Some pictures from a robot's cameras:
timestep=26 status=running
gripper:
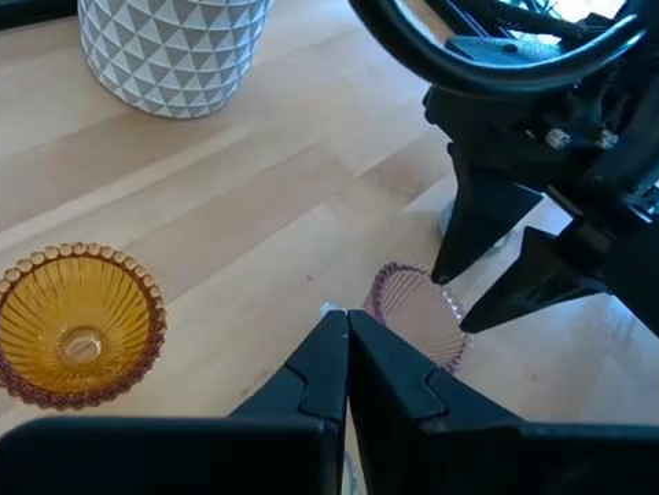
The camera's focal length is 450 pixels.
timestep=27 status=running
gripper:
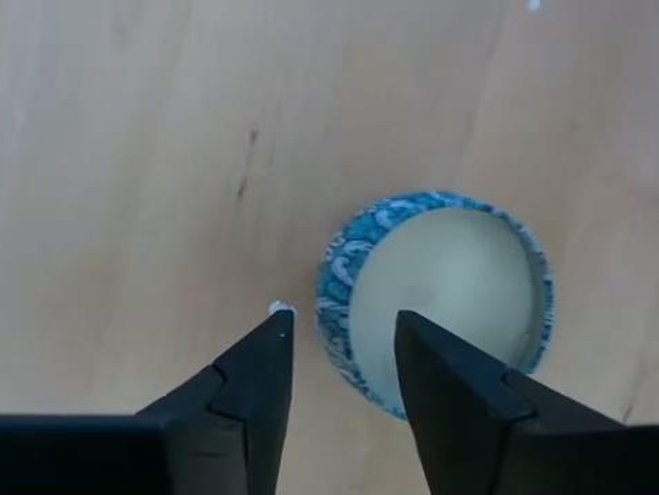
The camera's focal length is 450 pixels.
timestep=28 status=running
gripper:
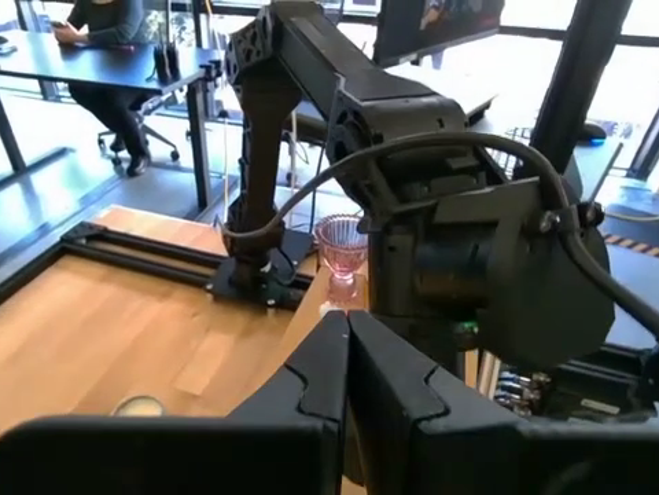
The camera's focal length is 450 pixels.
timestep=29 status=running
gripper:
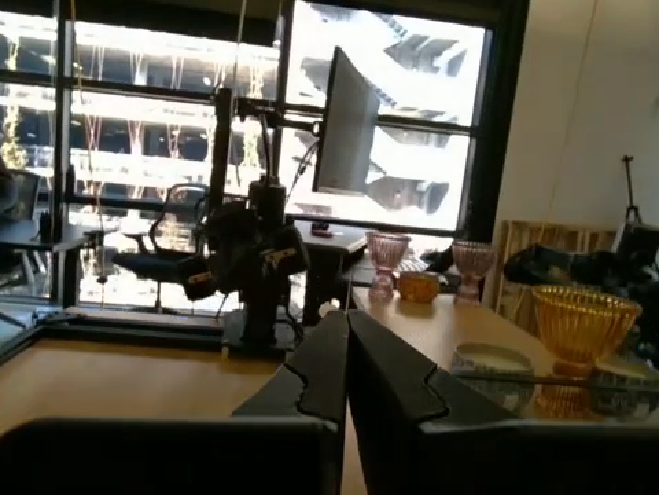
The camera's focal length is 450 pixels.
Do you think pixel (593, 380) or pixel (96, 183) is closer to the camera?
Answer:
Pixel (593, 380)
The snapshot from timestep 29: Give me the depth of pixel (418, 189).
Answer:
3754 millimetres
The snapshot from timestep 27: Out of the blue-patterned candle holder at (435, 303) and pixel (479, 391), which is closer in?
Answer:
Pixel (479, 391)
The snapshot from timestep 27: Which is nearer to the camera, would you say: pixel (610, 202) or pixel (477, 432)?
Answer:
Pixel (477, 432)
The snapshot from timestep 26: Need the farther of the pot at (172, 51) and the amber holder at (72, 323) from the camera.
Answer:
The pot
